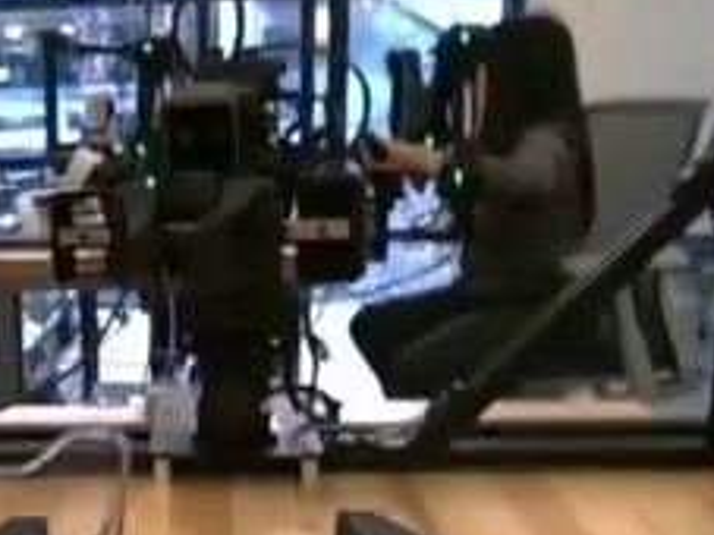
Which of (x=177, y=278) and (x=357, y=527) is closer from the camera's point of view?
(x=357, y=527)

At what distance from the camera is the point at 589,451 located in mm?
840

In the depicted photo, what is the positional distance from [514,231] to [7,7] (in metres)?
2.710

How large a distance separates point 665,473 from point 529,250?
6.823ft

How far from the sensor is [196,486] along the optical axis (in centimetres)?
75.6

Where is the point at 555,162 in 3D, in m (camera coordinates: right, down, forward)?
(0.477, -0.256, 2.820)

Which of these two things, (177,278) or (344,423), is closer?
(177,278)

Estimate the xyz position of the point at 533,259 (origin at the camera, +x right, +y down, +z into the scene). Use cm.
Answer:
(44.6, -1.1, 291.5)

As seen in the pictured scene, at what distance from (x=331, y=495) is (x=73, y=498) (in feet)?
0.621

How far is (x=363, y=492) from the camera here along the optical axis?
0.759m

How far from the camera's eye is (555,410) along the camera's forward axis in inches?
37.06

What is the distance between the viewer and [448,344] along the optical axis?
9.657 ft

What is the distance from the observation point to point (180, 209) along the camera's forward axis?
0.599 meters

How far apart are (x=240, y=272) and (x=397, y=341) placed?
8.705 ft

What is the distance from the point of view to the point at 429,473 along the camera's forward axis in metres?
0.809

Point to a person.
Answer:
[523,127]

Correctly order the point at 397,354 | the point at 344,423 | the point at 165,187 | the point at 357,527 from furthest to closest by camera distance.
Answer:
the point at 397,354
the point at 344,423
the point at 165,187
the point at 357,527

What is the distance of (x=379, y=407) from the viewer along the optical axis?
3.020 ft
